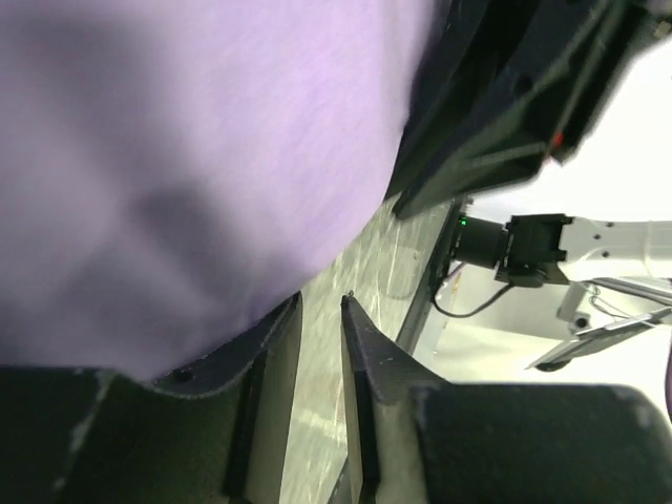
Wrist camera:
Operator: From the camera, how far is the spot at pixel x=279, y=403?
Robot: That's 0.124 meters.
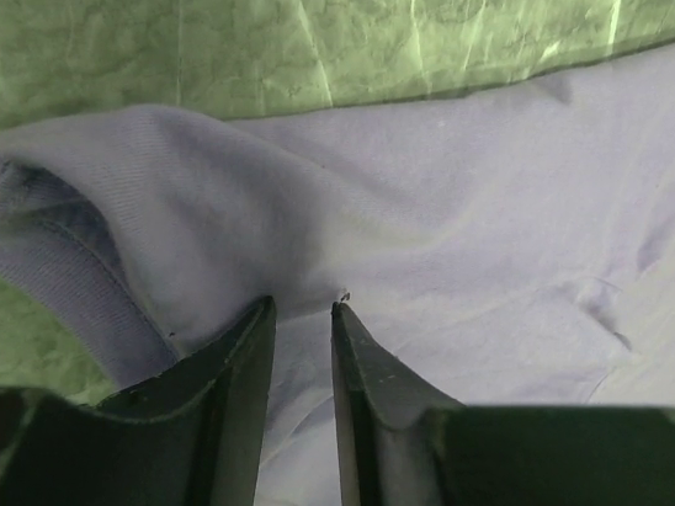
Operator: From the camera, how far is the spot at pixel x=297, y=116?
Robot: That's 0.130 meters.
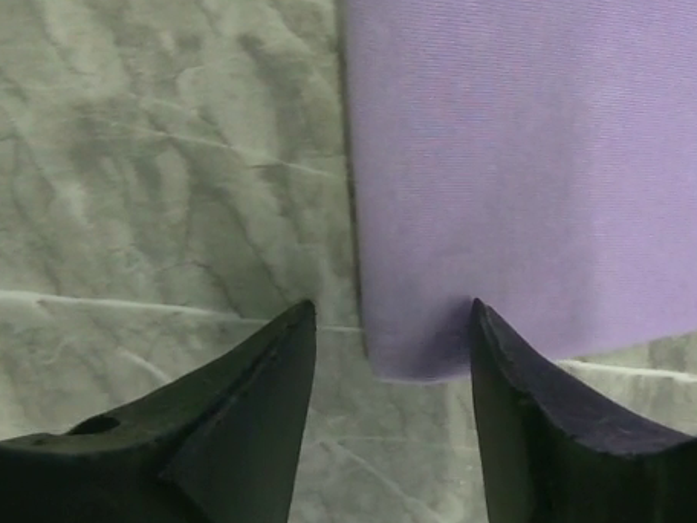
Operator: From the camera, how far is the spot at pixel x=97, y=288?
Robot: That's 0.142 meters.
